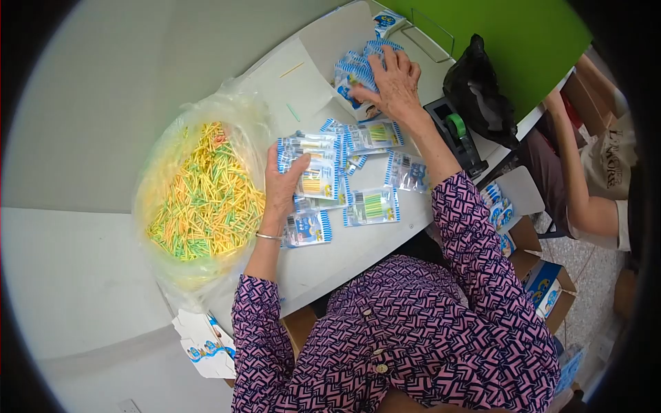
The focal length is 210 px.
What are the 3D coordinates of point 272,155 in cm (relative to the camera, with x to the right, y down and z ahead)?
(-8.9, -10.2, 35.9)

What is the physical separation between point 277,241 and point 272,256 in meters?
0.028

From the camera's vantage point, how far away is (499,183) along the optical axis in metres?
0.473

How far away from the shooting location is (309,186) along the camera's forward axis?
0.368 metres

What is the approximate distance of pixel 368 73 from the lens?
304mm

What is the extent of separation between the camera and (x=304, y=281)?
0.420 m

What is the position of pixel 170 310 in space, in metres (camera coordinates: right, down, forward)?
(-0.570, 0.367, 0.577)

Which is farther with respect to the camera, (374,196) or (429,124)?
(374,196)

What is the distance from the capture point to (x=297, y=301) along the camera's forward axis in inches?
16.63

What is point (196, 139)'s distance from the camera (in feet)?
1.389

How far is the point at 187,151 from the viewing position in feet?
1.369

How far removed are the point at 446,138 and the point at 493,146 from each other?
0.141m

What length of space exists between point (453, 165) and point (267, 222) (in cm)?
30.9

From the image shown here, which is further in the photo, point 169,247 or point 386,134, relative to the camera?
point 169,247

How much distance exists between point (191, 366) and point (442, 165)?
3.761 ft

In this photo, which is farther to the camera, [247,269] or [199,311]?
[199,311]

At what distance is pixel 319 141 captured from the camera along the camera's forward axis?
1.167 ft

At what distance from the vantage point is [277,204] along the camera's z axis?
0.347 meters

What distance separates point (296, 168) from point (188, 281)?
1.262 feet

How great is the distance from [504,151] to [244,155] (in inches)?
21.86

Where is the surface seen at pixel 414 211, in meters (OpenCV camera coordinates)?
(0.169, -0.003, 0.361)

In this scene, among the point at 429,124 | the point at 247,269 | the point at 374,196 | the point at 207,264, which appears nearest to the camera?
the point at 429,124

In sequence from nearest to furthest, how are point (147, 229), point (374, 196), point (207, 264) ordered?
point (374, 196), point (207, 264), point (147, 229)
